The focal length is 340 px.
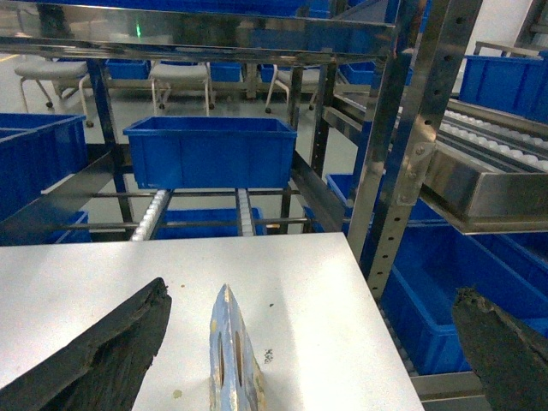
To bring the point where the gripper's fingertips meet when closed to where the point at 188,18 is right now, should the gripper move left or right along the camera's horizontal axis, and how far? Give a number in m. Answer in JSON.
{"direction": "left", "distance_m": 0.119}

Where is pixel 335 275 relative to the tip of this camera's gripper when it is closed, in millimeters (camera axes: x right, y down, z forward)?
(75, 77, 441)

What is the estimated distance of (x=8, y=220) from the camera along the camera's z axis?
651 mm

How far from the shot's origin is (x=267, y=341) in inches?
16.93

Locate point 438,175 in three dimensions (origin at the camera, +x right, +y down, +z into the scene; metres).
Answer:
(0.269, -0.063, 0.587)

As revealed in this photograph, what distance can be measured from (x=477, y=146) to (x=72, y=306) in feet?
2.814

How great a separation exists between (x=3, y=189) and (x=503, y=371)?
96.9cm

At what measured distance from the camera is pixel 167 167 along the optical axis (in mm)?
973

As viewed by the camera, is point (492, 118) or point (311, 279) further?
point (492, 118)

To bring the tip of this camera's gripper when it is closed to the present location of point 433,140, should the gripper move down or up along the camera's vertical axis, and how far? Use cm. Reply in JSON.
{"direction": "up", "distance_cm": 14.3}

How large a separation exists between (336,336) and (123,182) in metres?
1.123

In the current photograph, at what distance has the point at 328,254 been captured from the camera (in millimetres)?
583

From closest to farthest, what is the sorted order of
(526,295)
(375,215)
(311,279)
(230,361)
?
1. (230,361)
2. (311,279)
3. (375,215)
4. (526,295)

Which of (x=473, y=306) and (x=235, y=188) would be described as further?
(x=235, y=188)

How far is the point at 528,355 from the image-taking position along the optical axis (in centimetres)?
7.5

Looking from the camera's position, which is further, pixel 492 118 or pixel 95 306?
pixel 492 118

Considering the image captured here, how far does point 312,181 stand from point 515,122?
1.905 feet

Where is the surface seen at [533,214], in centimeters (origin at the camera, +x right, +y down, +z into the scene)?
(40.4, 0.4, 54.9)

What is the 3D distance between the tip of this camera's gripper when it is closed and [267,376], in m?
0.333

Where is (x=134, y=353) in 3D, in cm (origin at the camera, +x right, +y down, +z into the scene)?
(-3.5, 3.4, 8.2)

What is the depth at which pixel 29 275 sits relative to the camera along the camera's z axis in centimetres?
50.8

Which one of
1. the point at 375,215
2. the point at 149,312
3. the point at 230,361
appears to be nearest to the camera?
the point at 149,312

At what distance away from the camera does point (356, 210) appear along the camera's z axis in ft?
2.019

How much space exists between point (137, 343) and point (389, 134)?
52.3cm

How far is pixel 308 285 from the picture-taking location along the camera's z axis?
52.0 cm

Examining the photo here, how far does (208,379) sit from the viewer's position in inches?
15.00

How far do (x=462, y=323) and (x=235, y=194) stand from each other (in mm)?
927
